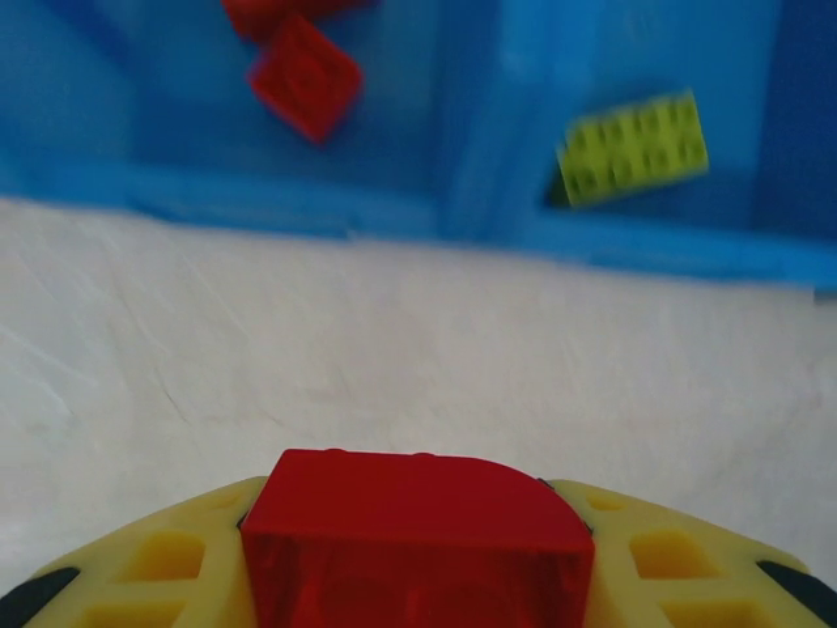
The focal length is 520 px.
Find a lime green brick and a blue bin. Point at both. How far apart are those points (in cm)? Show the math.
Lime green brick: pixel (623, 151), depth ≈ 21.0 cm
Blue bin: pixel (128, 107), depth ≈ 20.7 cm
Difference in the image plane ≈ 20.3 cm
Depth difference = 21.0 − 20.7 = 0.3 cm
Distance = √(difference in the image plane² + depth difference²) = √(20.3² + 0.3²) = 20.3 cm
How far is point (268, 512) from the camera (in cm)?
6.6
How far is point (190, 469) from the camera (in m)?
0.223
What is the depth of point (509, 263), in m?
0.231
